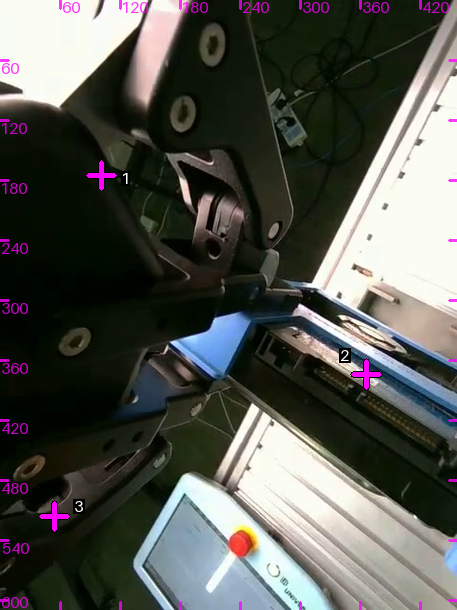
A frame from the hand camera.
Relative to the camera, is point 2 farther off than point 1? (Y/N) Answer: Y
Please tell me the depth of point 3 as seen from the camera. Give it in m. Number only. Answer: 0.095
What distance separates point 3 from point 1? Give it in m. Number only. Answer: 0.085
